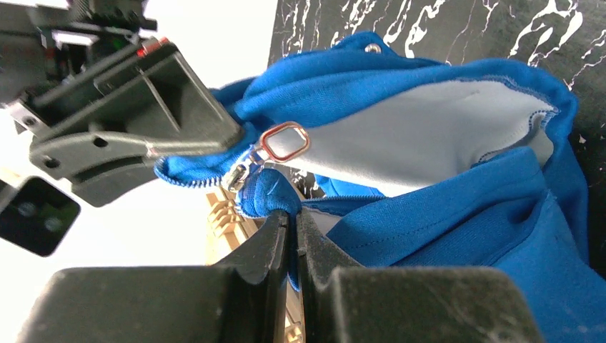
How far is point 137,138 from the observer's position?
156mm

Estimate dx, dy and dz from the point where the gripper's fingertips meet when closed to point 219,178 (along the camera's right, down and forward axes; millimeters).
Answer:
(-36, -16, 1)

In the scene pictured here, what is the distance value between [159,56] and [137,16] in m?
0.090

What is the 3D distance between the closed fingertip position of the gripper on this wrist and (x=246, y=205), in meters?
0.023

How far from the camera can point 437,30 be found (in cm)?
36.9

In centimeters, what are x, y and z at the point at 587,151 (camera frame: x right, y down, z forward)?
(25.8, -2.0, 27.1)

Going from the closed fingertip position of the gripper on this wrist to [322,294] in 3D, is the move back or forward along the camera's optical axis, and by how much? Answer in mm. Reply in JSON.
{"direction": "back", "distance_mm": 108}

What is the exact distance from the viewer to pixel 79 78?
176 mm

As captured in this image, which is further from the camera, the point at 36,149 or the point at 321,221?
the point at 36,149

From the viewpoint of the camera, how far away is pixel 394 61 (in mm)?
166

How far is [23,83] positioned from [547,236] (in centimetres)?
32.3

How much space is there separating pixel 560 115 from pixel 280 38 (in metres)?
0.583

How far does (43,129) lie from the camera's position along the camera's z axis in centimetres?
17.2

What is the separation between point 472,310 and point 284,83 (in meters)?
0.135

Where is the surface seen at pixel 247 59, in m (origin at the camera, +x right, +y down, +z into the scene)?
(-0.120, -0.277, 0.742)

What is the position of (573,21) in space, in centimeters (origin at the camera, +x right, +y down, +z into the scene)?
(24.0, -13.3, 26.6)

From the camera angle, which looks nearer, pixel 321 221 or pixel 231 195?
pixel 321 221

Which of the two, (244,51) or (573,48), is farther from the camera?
(244,51)

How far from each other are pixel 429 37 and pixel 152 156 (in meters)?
0.362

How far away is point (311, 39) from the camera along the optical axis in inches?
22.82

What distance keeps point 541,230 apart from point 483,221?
31 mm

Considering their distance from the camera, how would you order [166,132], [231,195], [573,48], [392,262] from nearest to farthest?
[392,262], [166,132], [573,48], [231,195]

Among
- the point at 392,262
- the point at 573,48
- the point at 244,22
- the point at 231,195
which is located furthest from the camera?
the point at 244,22

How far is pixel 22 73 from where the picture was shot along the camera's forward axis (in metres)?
0.202

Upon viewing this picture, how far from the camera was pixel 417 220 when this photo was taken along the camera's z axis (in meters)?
0.140

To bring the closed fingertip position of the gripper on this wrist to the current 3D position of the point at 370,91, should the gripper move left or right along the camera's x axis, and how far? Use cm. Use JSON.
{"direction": "right", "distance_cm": 3.8}

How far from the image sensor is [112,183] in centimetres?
18.6
